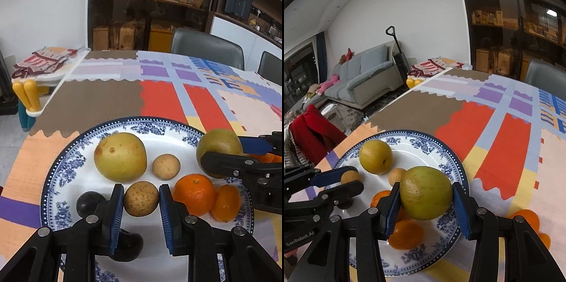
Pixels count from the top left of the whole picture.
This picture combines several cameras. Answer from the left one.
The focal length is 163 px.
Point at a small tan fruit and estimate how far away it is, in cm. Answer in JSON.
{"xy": [166, 167], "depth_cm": 15.6}
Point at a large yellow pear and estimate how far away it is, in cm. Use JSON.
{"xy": [120, 156], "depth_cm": 13.3}
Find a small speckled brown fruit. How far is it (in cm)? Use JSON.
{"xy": [141, 199], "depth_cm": 10.8}
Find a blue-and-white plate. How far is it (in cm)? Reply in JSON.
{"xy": [69, 163], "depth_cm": 15.9}
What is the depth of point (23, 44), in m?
1.039
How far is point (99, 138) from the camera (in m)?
0.188
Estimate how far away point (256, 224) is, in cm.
13.9
